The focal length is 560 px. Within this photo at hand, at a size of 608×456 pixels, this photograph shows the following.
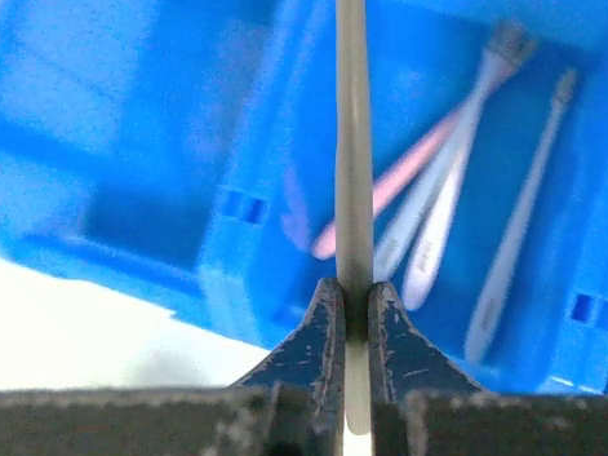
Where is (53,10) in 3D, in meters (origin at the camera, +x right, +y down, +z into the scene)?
(-0.132, -0.115, 0.308)

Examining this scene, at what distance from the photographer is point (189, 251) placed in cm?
35.9

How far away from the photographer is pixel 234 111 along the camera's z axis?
1.184ft

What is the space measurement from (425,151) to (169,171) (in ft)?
0.535

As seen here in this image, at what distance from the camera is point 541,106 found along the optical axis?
1.046 feet

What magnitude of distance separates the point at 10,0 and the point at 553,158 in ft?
0.963

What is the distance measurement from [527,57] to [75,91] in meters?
0.268

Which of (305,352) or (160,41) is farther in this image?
(160,41)

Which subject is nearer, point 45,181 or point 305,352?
point 305,352

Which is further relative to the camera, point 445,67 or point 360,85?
point 445,67

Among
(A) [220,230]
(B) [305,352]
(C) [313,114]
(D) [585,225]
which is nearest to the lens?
(B) [305,352]

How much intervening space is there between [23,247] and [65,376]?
97 mm

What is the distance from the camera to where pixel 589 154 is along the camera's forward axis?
0.241 metres

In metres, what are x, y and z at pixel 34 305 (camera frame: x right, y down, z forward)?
(-0.176, 0.051, 0.383)

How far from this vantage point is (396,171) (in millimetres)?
326

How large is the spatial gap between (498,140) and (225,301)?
0.610 ft

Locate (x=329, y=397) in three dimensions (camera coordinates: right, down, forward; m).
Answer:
(0.004, 0.023, 0.075)

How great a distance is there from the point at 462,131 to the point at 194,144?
6.66 inches

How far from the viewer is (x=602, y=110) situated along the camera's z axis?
0.240m

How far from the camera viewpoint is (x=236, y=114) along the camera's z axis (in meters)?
0.361

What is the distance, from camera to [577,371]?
20.3 cm

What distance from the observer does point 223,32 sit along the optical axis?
367mm

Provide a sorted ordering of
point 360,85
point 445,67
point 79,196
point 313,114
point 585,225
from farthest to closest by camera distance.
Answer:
1. point 79,196
2. point 445,67
3. point 313,114
4. point 585,225
5. point 360,85
